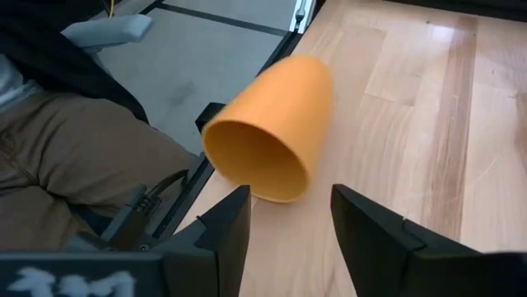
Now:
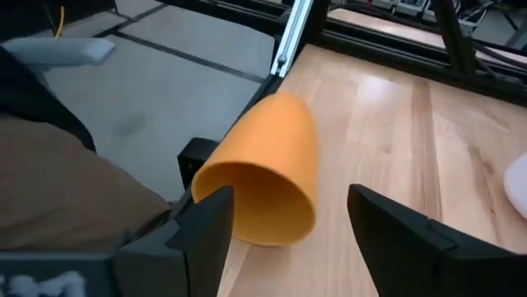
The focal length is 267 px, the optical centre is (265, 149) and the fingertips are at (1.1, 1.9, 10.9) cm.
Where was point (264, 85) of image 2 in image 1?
[281, 44]
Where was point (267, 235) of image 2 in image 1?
[269, 191]
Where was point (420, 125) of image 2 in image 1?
[456, 73]
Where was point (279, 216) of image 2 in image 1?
[278, 173]
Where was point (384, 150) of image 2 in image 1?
[407, 103]
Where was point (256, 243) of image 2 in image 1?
[260, 197]
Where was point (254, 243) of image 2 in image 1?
[259, 197]
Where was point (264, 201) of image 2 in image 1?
[266, 159]
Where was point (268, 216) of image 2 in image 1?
[269, 173]
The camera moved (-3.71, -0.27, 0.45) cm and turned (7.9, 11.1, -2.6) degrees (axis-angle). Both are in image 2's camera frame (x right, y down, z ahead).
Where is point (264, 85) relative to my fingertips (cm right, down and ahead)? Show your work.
Match in image 1: (281, 44)
Lens distortion: small
Without the rotation = (281, 44) rotated by (-7.9, -11.1, 2.6) degrees = (233, 84)
Shift in x = 233 - 264 = -31 px
Pixels from centre = 233 - 265 = -32 px
Depth = (focal length * move right - pixels from centre * move ahead) / shift = (267 * (-3.71) - (-32) * 0.45) / (-31) = (-990.57 - (-14.4)) / (-31) = -976.17 / (-31) = 31.5 cm
Right of the camera = (x - centre x) * depth / focal length = (264 - 265) * 31.5 / 267 = -0.1 cm
Down from the camera = (y - centre y) * depth / focal length = (85 - 149) * 31.5 / 267 = -7.6 cm
Offset = (right, down, depth) - fingertips = (-0.1, -7.6, 31.5) - (1.1, 1.9, 10.9) = (-1.2, -9.5, 20.6) cm
Would closing now pinch that exact spot? no
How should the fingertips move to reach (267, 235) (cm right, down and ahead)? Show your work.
Match in image 1: (269, 191)
Lens distortion: small
Without the rotation = (269, 191) rotated by (-7.9, -11.1, 2.6) degrees = (213, 230)
Shift in x = 213 - 267 = -54 px
Pixels from centre = 213 - 265 = -52 px
Depth = (focal length * move right - pixels from centre * move ahead) / shift = (267 * (-3.71) - (-52) * 0.45) / (-54) = (-990.57 - (-23.4)) / (-54) = -967.17 / (-54) = 17.9 cm
Right of the camera = (x - centre x) * depth / focal length = (267 - 265) * 17.9 / 267 = 0.1 cm
Down from the camera = (y - centre y) * depth / focal length = (235 - 149) * 17.9 / 267 = 5.8 cm
Offset = (right, down, depth) - fingertips = (0.1, 5.8, 17.9) - (1.1, 1.9, 10.9) = (-1.0, 3.9, 7.0) cm
Would closing now pinch that exact spot? no
